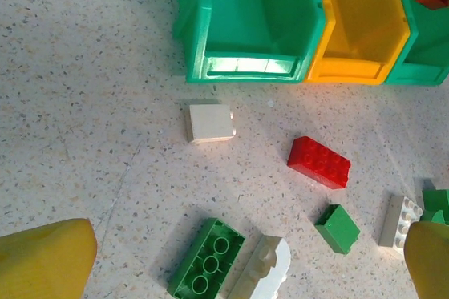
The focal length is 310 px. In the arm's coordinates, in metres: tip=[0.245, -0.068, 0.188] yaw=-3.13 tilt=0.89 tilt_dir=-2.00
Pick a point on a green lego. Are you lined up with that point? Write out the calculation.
Green lego: at (195, 284)
Spot straight below the gripper: (142, 226)
Gap right in the picture ≈ 0.042 m
Gap up in the picture ≈ -0.042 m
Picture right, in the arm's axes = (cos(yaw), sin(yaw)) = (cos(-3.13), sin(-3.13)) = (-1.000, -0.012)
Picture up, in the arm's axes = (-sin(yaw), cos(yaw)) = (0.012, -1.000)
Move = gap right · picture right + gap up · picture up = 0.042 · (-1.000, -0.012) + (-0.042) · (0.012, -1.000) = (-0.043, 0.041) m
Target = tip + move = (0.245, -0.068) + (-0.043, 0.041) = (0.202, -0.027) m
Length of the move = √((-0.043)² + 0.041²) = 0.059 m
Lined up (within 0.02 m)? 0.059 ≥ 0.02, so no
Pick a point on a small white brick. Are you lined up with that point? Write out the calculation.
Small white brick: at (403, 212)
Spot straight below the gripper: (142, 226)
Gap right in the picture ≈ 0.283 m
Gap up in the picture ≈ 0.017 m
Picture right, in the arm's axes = (cos(yaw), sin(yaw)) = (cos(-3.13), sin(-3.13)) = (-1.000, -0.012)
Picture up, in the arm's axes = (-sin(yaw), cos(yaw)) = (0.012, -1.000)
Move = gap right · picture right + gap up · picture up = 0.283 · (-1.000, -0.012) + 0.017 · (0.012, -1.000) = (-0.283, -0.020) m
Target = tip + move = (0.245, -0.068) + (-0.283, -0.020) = (-0.038, -0.088) m
Length of the move = √((-0.283)² + (-0.020)²) = 0.284 m
Lined up (within 0.02 m)? 0.284 ≥ 0.02, so no
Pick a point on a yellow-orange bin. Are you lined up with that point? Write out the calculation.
Yellow-orange bin: at (366, 33)
Spot straight below the gripper: (142, 226)
Gap right in the picture ≈ 0.234 m
Gap up in the picture ≈ 0.225 m
Picture right, in the arm's axes = (cos(yaw), sin(yaw)) = (cos(-3.13), sin(-3.13)) = (-1.000, -0.012)
Picture up, in the arm's axes = (-sin(yaw), cos(yaw)) = (0.012, -1.000)
Move = gap right · picture right + gap up · picture up = 0.234 · (-1.000, -0.012) + 0.225 · (0.012, -1.000) = (-0.231, -0.228) m
Target = tip + move = (0.245, -0.068) + (-0.231, -0.228) = (0.014, -0.296) m
Length of the move = √((-0.231)² + (-0.228)²) = 0.325 m
Lined up (within 0.02 m)? 0.325 ≥ 0.02, so no
